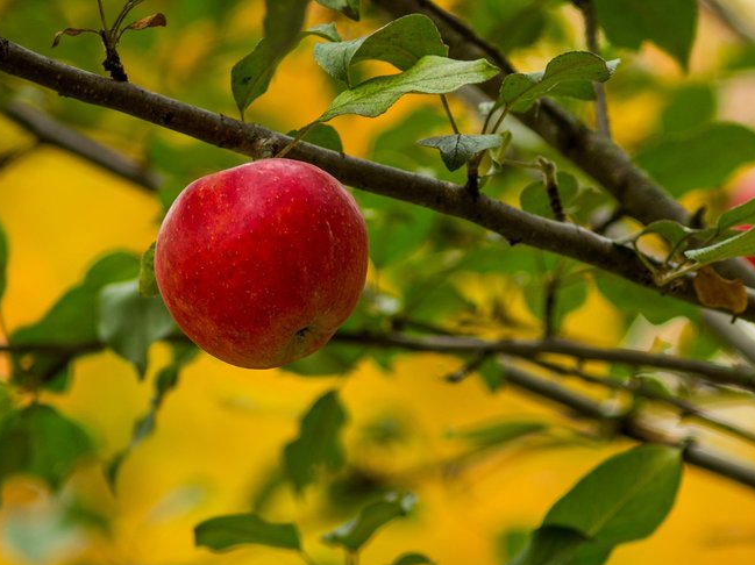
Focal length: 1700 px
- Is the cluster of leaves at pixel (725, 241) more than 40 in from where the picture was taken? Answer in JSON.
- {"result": false}
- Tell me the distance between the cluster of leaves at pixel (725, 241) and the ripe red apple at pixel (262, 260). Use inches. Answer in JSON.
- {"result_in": 5.9}
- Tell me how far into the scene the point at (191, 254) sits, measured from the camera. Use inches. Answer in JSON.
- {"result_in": 21.9}
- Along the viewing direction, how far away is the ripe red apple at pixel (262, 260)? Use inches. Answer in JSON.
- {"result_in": 21.6}
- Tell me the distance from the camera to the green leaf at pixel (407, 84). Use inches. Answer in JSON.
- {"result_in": 21.2}
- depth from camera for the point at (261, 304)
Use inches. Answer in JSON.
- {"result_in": 21.7}
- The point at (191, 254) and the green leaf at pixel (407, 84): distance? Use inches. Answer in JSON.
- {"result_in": 3.5}
